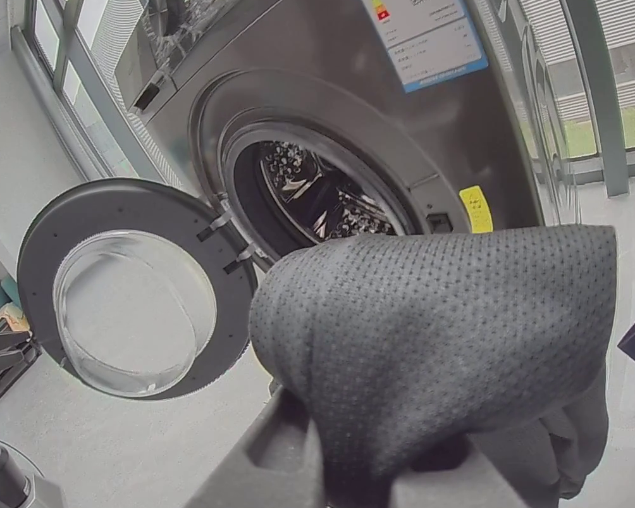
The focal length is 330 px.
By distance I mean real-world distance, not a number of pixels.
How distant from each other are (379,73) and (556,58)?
2.605 feet

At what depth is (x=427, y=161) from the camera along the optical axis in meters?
0.26

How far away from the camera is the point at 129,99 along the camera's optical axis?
49.0 cm

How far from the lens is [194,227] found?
0.56m

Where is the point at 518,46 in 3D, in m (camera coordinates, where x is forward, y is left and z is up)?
(0.215, -0.177, 0.173)

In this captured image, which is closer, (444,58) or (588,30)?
(444,58)

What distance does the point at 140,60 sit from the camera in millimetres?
400

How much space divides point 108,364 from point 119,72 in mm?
553

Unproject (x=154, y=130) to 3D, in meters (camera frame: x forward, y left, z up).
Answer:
(0.534, 0.302, 0.209)

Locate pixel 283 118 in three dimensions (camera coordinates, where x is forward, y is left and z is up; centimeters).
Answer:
(34.0, 3.9, 14.7)

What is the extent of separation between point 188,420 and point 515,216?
1.09 m

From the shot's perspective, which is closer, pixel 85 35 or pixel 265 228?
pixel 265 228

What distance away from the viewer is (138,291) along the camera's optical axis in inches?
22.22

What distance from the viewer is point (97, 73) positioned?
7.237ft

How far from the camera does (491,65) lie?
0.569 feet

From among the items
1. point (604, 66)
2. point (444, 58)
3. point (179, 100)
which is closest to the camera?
point (444, 58)

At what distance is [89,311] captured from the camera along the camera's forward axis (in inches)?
21.96

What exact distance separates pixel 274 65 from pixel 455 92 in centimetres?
17.3

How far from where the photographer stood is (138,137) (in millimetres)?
2430

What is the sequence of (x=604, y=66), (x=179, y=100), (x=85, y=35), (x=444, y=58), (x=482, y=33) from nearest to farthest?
(x=482, y=33)
(x=444, y=58)
(x=179, y=100)
(x=604, y=66)
(x=85, y=35)

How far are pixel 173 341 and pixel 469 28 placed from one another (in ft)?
2.15

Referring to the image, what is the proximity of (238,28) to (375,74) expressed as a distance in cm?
15.1

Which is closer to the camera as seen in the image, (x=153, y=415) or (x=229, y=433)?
(x=229, y=433)
